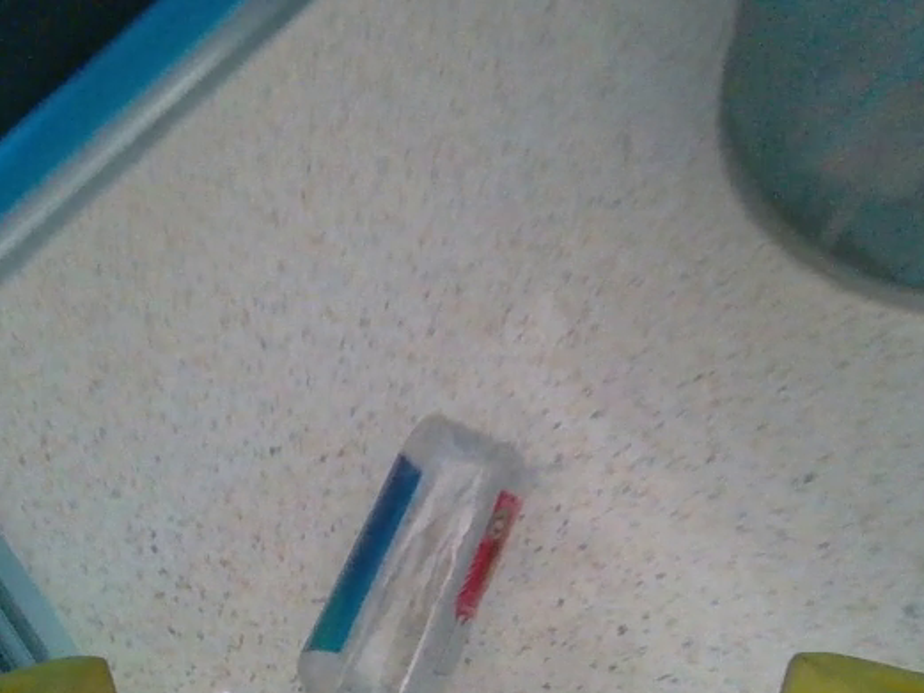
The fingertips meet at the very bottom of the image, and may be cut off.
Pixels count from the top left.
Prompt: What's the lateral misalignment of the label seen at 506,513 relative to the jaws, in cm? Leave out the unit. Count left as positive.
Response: -2.6

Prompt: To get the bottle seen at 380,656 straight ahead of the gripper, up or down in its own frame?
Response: down

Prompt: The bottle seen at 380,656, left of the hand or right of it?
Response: left

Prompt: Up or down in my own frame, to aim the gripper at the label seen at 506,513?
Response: down

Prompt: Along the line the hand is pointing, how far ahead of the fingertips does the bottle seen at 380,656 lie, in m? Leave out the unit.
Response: 0.128

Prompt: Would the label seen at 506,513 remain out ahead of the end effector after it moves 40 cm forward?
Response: no

